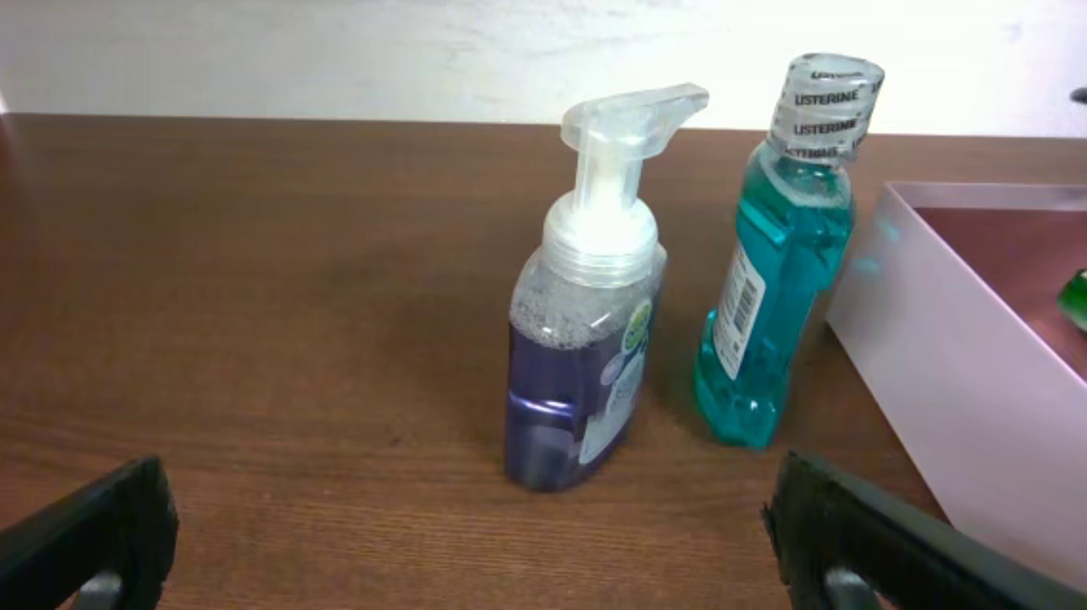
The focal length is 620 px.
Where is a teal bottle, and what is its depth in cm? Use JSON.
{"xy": [796, 199], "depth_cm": 23.3}
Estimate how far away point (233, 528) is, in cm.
26.0
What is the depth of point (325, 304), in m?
0.384
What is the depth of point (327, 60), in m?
0.601
